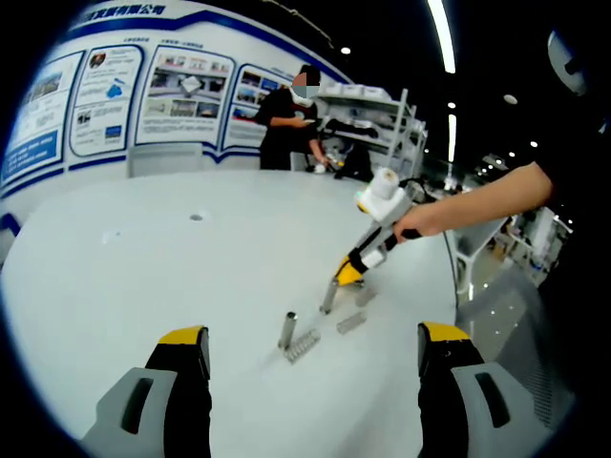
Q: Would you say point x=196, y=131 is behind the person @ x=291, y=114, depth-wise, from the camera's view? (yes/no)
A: yes
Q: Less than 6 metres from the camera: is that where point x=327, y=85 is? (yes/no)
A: yes
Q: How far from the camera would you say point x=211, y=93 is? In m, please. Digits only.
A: 1.55
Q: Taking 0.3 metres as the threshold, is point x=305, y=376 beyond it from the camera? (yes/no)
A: no
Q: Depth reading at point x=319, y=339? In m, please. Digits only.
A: 0.23
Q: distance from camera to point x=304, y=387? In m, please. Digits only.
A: 0.17
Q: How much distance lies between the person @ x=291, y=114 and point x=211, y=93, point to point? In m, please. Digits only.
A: 1.04
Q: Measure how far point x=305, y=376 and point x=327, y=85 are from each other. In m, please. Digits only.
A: 3.60
